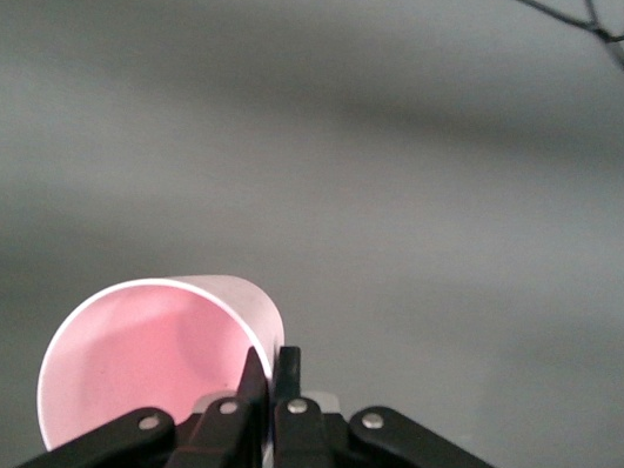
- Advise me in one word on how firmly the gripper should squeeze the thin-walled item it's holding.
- Gently
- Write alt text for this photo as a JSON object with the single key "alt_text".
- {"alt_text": "A black gripper holding a cup with a pink interior against a plain grey background."}
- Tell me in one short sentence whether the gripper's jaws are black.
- Yes, the gripper's jaws are black.
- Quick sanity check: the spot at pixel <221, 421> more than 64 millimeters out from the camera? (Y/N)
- Y.
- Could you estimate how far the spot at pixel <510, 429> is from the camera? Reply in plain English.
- The spot at pixel <510, 429> has a depth from the camera of 513 millimeters.
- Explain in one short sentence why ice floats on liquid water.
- Ice floats because it is less dense than liquid water.
